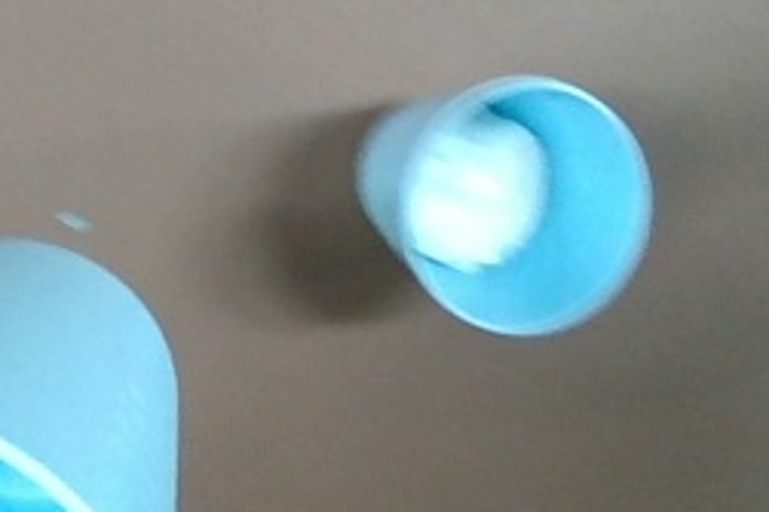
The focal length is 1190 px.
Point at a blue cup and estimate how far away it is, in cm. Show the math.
Pixel: (577, 256)
Endpoints: (391, 243), (648, 171)
Apparent span = sqrt((648 - 391)^2 + (243 - 171)^2) = 267 px
True span: about 8.0 cm
Depth = focal length * true span / apparent span = 1190 * 8.0 / 267 = 35.7 cm
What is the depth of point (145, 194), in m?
0.415
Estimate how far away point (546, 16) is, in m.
0.431
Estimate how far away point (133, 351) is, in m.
0.190
